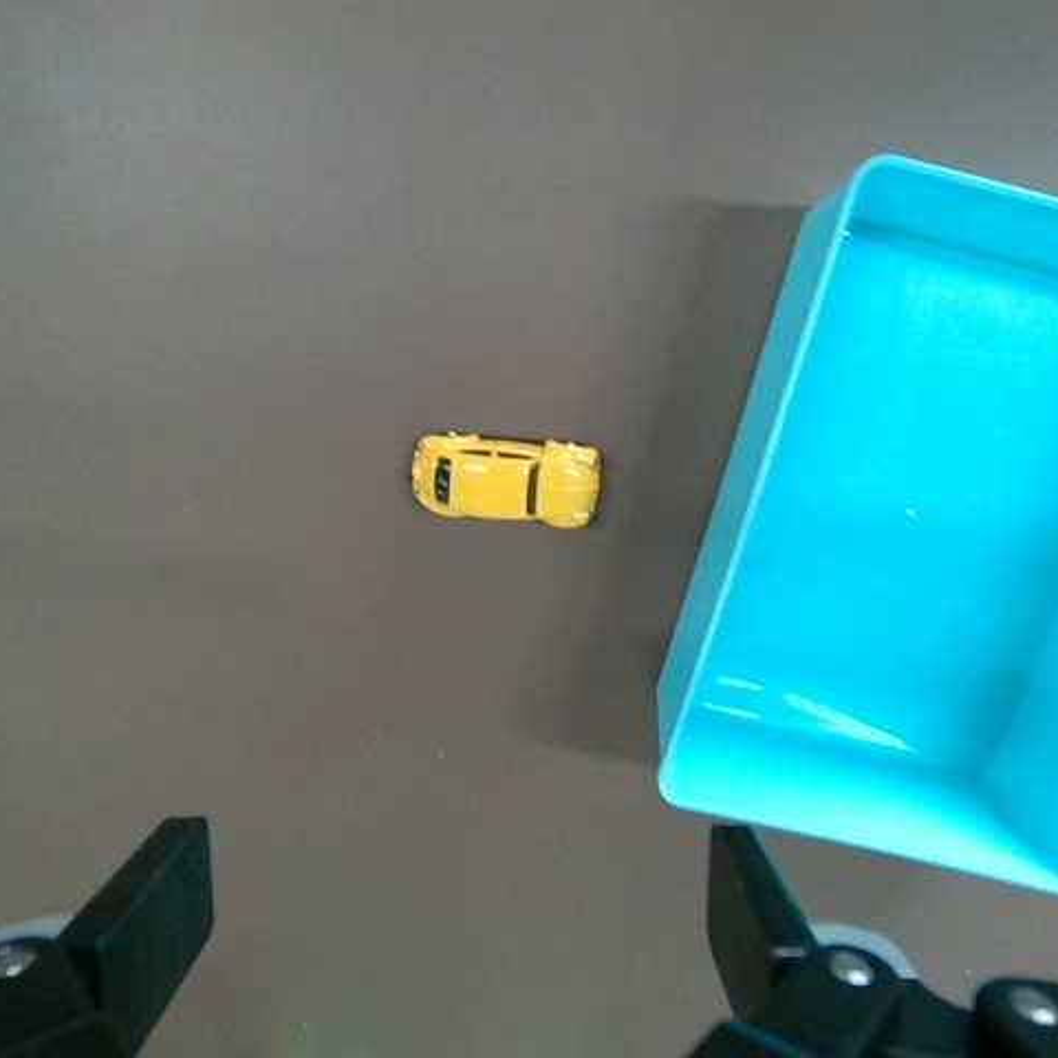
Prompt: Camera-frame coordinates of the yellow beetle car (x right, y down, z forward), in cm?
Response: (-3.1, -3.1, 46.3)

